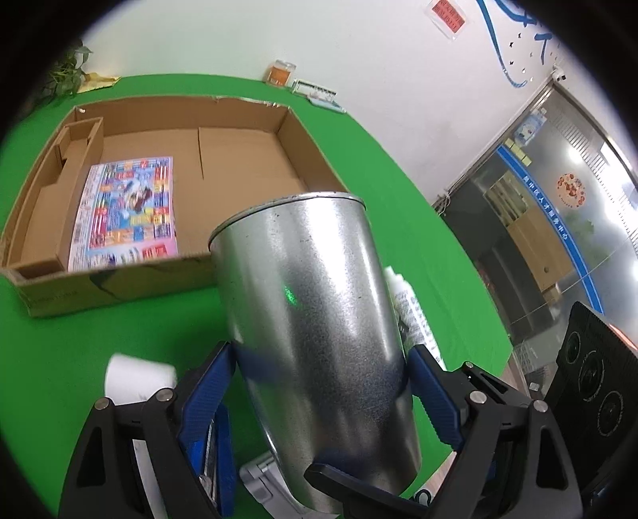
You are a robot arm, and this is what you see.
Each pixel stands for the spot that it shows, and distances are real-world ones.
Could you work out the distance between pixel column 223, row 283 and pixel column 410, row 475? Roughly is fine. 127 millimeters
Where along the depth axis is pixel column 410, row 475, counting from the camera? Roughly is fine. 82 millimeters
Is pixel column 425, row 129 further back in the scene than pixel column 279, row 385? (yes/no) yes
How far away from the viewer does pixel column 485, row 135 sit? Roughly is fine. 1516 millimeters
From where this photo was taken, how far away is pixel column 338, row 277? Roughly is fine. 93 millimeters
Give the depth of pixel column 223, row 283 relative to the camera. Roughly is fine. 103 millimeters
